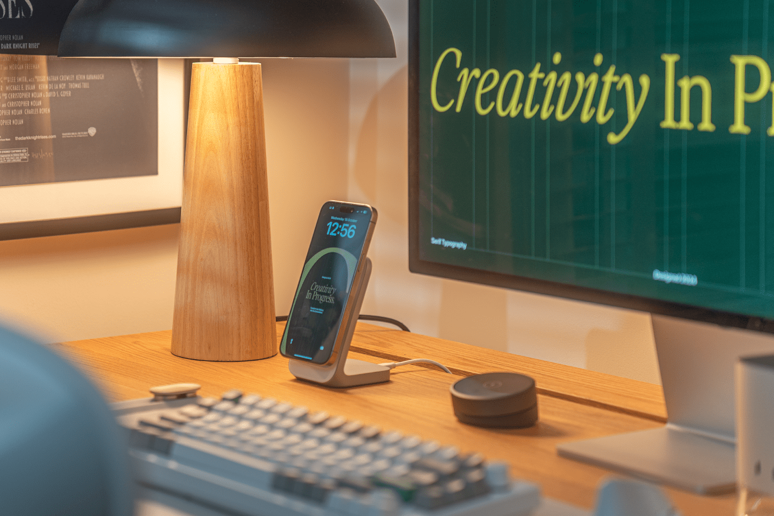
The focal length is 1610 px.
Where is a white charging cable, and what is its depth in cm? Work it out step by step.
Location: (417, 361)
Edges: (380, 363), (449, 369)
Size in the image = √((449 − 380)² + (369 − 363)²) = 69 px
Actual size ≈ 6.4 cm
Distance = focal length × actual size ÷ size in the image = 1610 × 6.4 ÷ 69 = 149.3 cm
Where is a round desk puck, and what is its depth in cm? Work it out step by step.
Location: (495, 400)
Edges: (450, 398), (536, 402)
Size in the image = √((536 − 450)² + (402 − 398)²) = 86 px
Actual size ≈ 6.9 cm
Distance = focal length × actual size ÷ size in the image = 1610 × 6.9 ÷ 86 = 129.2 cm
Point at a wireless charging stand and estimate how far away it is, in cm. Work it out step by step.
Location: (343, 363)
Edges: (332, 387), (370, 260)
Size in the image = √((370 − 332)² + (387 − 260)²) = 133 px
Actual size ≈ 11.7 cm
Distance = focal length × actual size ÷ size in the image = 1610 × 11.7 ÷ 133 = 141.6 cm
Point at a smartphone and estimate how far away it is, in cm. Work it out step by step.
Location: (328, 283)
Edges: (304, 359), (354, 203)
Size in the image = √((354 − 304)² + (359 − 203)²) = 164 px
Actual size ≈ 14.7 cm
Distance = focal length × actual size ÷ size in the image = 1610 × 14.7 ÷ 164 = 144.3 cm
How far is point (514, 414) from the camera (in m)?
1.305
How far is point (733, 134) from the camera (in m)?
1.223
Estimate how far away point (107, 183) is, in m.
1.647
